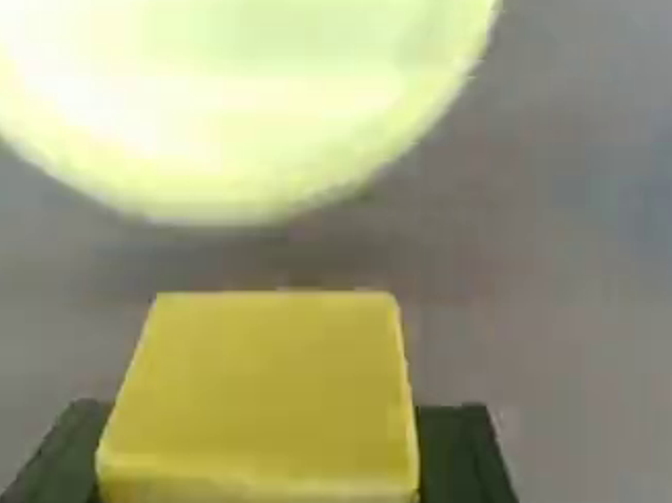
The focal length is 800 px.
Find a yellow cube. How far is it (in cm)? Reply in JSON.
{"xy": [227, 499], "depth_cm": 11.2}
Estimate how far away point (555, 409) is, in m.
0.32
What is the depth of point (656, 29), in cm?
27.7
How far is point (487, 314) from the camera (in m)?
0.30
